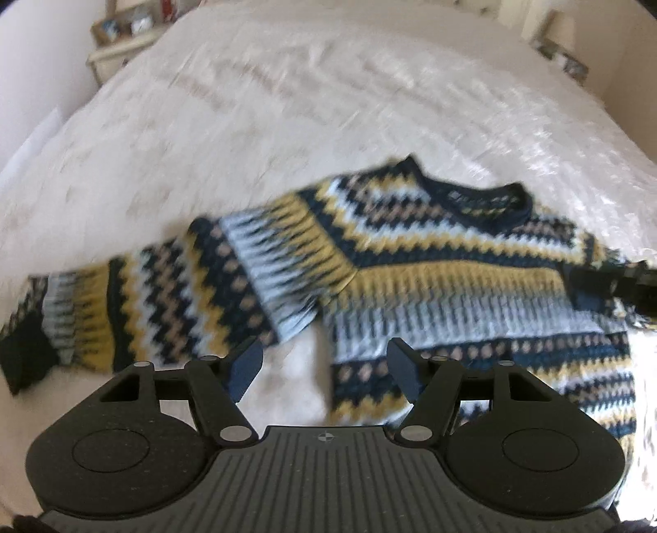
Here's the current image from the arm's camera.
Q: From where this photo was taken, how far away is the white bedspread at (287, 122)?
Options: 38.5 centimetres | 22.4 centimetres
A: 38.5 centimetres
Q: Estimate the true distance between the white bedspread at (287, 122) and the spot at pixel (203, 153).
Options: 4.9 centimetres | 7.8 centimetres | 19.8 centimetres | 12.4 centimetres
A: 12.4 centimetres
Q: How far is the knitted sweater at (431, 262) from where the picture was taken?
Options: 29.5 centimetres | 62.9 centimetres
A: 29.5 centimetres
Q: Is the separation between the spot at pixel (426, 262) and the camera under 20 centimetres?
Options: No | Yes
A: No
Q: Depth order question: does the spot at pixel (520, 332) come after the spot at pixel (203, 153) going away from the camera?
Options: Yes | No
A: No
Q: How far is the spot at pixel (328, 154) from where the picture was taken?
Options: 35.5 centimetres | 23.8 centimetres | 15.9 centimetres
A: 35.5 centimetres
